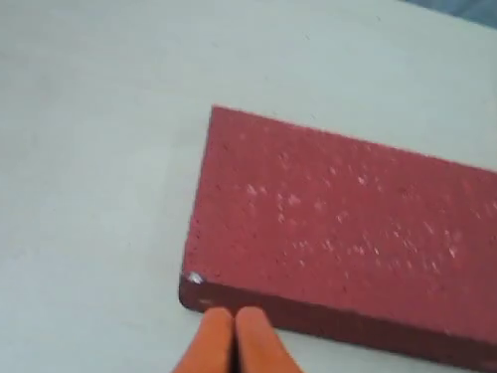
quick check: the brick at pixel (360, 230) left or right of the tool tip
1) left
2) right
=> 2
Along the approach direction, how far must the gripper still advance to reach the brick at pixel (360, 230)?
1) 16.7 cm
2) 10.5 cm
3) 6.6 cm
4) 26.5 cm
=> 1
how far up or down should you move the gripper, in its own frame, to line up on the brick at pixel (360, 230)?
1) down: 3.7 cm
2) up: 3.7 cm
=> 1
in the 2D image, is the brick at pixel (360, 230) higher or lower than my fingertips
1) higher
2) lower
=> 1
